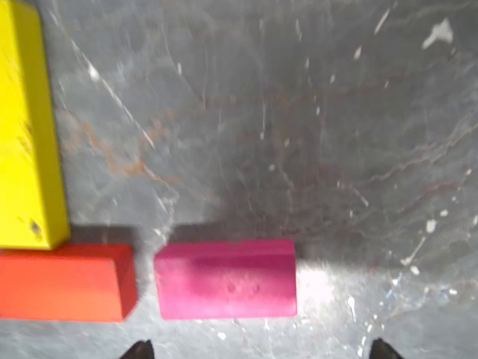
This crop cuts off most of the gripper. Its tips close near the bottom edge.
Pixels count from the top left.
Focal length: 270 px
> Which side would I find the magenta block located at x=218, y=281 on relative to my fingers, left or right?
left
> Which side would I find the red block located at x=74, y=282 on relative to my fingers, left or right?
left
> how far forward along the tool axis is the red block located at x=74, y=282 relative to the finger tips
2.5 centimeters
